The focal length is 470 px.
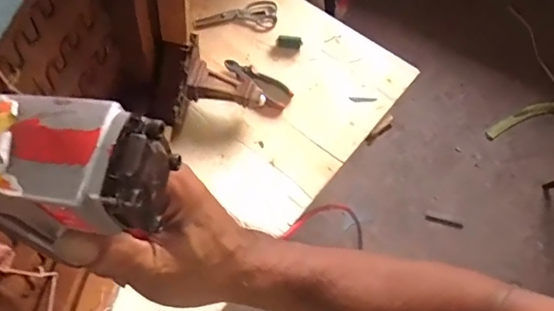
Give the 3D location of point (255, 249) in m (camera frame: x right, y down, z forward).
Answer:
(-0.014, 0.061, 0.307)

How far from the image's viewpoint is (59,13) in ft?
2.120

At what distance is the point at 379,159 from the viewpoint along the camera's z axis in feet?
5.055

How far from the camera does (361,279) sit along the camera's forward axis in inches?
13.07

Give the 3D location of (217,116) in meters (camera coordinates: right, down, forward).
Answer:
(-0.131, -0.086, 1.024)

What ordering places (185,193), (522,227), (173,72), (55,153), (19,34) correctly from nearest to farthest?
(55,153), (185,193), (19,34), (173,72), (522,227)

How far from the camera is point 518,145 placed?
1.506m

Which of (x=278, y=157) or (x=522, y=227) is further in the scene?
(x=522, y=227)

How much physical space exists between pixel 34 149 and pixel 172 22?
70.1cm

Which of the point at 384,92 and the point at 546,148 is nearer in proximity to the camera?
the point at 384,92

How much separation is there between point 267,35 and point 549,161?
39.32 inches

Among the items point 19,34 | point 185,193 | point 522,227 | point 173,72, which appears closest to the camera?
point 185,193

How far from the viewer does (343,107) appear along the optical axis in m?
1.055

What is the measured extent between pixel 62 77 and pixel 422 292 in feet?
1.982

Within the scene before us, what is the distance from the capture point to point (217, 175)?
38.74 inches

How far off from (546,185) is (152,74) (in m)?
1.230

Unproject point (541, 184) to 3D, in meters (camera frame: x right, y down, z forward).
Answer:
(0.814, 0.090, 1.446)

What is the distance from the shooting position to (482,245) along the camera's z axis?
142.9 cm

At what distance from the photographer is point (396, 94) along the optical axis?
1062 millimetres

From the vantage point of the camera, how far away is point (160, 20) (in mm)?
834

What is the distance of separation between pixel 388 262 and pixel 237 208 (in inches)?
24.95

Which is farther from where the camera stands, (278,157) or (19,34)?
(278,157)

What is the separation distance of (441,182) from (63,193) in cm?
146.5
